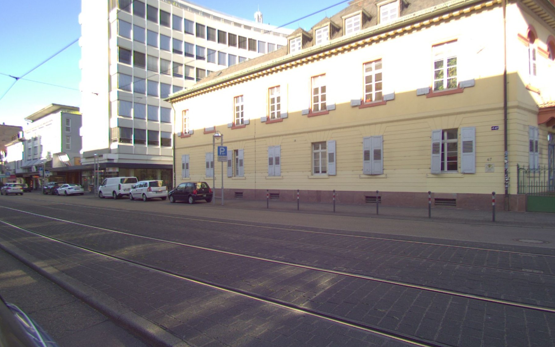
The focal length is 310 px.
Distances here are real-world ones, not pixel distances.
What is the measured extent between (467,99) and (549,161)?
532cm

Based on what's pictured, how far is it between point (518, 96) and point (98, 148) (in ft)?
141

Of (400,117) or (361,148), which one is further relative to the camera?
(361,148)

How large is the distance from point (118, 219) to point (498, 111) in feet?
53.6

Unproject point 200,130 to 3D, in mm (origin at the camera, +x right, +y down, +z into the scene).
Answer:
(-6622, -3581, 26329)

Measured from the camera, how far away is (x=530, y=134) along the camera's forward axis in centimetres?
1341

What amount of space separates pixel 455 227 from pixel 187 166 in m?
22.7

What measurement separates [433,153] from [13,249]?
51.0 feet

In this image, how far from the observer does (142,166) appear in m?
38.0

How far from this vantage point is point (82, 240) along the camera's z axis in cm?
754

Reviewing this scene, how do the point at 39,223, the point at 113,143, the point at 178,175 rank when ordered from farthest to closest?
the point at 113,143 > the point at 178,175 > the point at 39,223

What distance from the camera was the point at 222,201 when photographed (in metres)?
22.5

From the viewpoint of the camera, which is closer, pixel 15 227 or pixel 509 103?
pixel 15 227

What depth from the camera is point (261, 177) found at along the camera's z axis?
21.7m

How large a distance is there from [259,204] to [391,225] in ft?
33.4

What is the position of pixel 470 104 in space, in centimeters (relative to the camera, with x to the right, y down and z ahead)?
(864, -301, 1372)

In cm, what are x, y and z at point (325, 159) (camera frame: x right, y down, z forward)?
(299, -86, 1919)

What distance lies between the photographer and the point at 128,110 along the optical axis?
126 feet

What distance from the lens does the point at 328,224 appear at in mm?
10384

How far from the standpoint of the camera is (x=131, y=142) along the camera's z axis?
38728 millimetres

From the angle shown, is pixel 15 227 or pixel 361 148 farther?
pixel 361 148

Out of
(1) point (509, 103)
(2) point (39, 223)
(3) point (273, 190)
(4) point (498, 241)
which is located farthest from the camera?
(3) point (273, 190)

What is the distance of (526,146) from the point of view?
13159 millimetres
